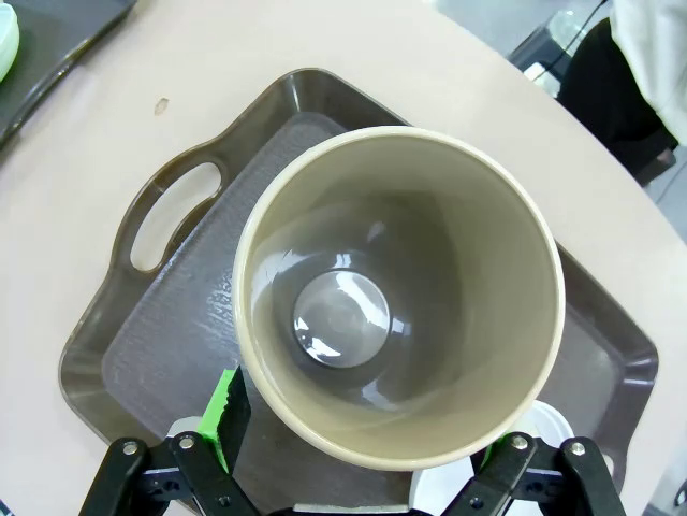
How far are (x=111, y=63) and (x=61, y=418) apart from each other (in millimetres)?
290

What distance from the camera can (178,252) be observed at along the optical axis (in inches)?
9.53

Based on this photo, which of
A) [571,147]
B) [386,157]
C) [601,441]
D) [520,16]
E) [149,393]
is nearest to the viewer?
[386,157]

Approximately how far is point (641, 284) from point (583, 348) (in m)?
0.106

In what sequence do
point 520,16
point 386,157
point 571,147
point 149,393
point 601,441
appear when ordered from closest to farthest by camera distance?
point 386,157
point 149,393
point 601,441
point 571,147
point 520,16

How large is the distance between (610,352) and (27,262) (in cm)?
47.2

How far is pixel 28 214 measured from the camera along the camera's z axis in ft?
0.768

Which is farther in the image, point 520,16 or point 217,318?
point 520,16

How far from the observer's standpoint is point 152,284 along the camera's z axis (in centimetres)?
23.6

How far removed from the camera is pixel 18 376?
0.213 meters

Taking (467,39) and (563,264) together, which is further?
(467,39)

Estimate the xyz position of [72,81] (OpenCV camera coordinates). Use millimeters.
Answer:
(-240, -163, 256)

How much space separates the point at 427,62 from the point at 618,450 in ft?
1.204

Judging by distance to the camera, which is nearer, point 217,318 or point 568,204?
point 217,318

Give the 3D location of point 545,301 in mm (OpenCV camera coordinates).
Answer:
(55, 10, 96)

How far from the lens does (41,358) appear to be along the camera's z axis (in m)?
0.219

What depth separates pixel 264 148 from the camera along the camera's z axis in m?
0.262

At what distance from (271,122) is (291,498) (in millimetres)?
256

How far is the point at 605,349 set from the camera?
266 millimetres

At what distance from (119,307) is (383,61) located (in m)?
0.274

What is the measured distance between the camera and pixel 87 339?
210 millimetres

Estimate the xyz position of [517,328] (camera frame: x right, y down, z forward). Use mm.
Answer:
(52, 18, 107)

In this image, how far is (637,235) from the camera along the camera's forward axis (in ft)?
0.983
